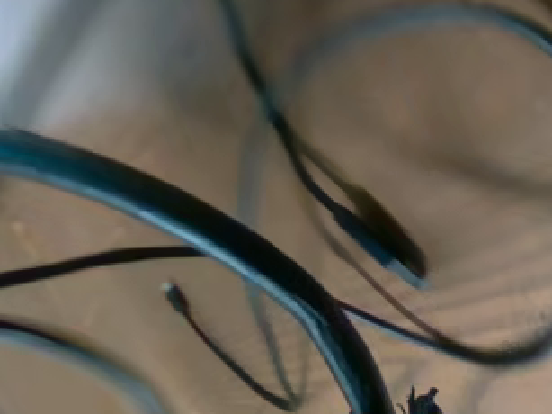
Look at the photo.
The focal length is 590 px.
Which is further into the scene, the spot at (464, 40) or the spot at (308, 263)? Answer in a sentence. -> It would be the spot at (308, 263).
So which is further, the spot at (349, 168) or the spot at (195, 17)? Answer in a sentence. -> I think the spot at (195, 17).
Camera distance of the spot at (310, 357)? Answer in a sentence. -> It's 33 cm away.
